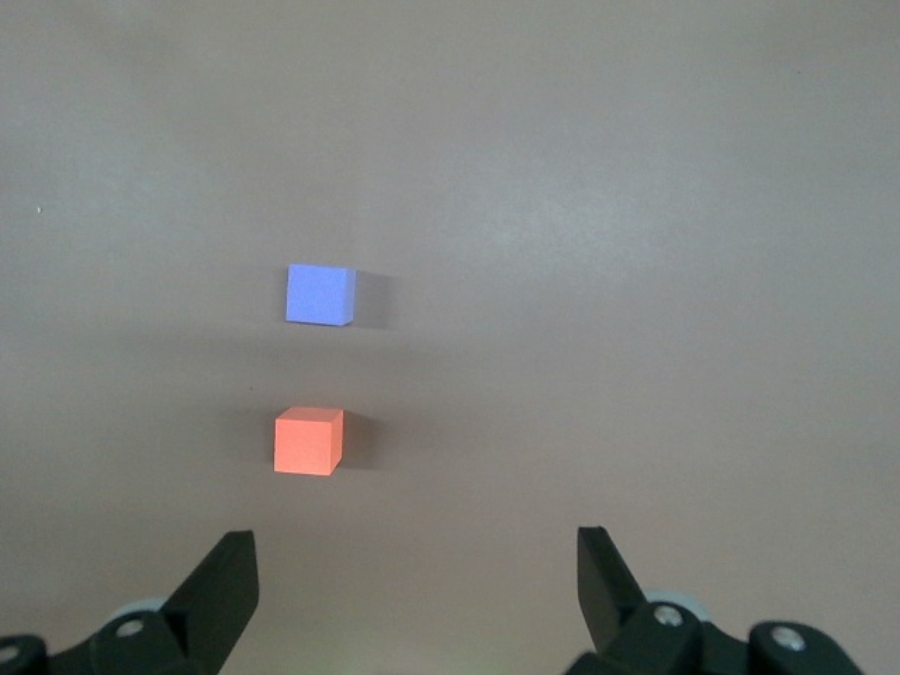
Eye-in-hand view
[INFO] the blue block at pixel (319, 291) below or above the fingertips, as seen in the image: above
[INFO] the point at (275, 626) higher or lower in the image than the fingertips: lower
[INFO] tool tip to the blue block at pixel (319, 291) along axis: 16 inches
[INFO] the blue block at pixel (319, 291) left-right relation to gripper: left
